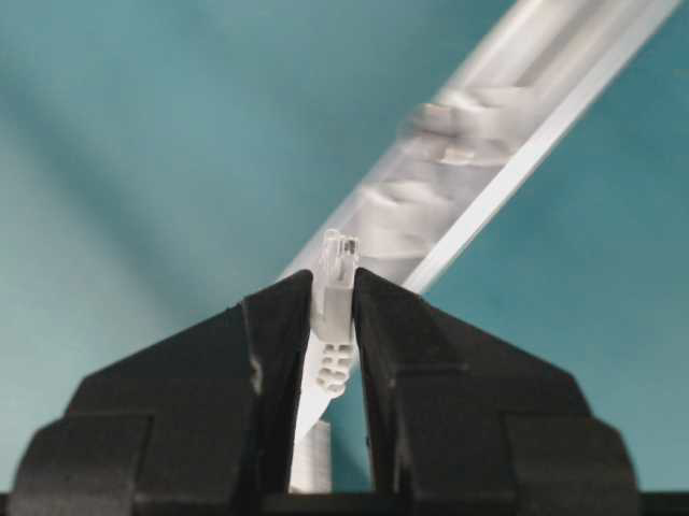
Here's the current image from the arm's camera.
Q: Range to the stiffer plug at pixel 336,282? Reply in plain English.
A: 156mm, roughly.
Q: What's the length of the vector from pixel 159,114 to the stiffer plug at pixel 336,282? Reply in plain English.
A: My estimate is 111mm.
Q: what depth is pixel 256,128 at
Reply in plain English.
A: Approximately 226mm.
